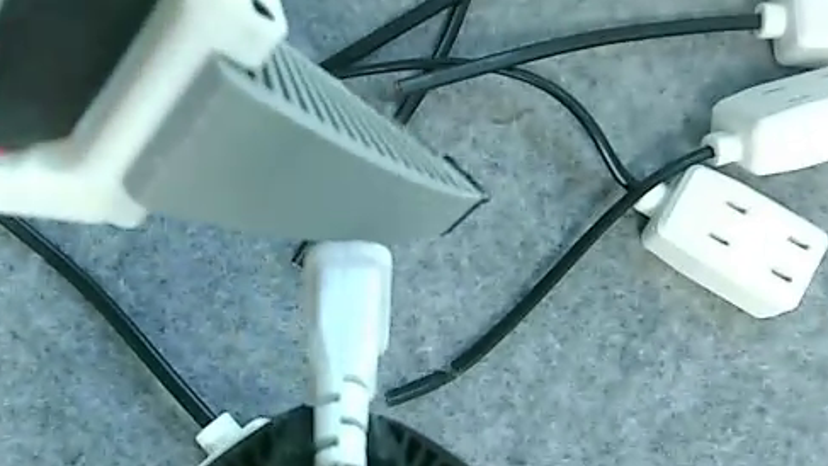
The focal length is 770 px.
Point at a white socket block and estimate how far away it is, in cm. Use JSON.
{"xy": [801, 121], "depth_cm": 24.9}
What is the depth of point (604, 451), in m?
0.256
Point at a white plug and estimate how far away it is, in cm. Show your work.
Pixel: (742, 245)
Opposite edges: (709, 288), (764, 196)
Span in pixels = sqrt((764 - 709)**2 + (288 - 196)**2) = 107 px
Physical span ~ 3.5 cm
Depth = focal length * physical span / span in pixels = 770 * 3.5 / 107 = 25.2 cm
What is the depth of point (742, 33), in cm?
28.5
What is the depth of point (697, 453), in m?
0.259
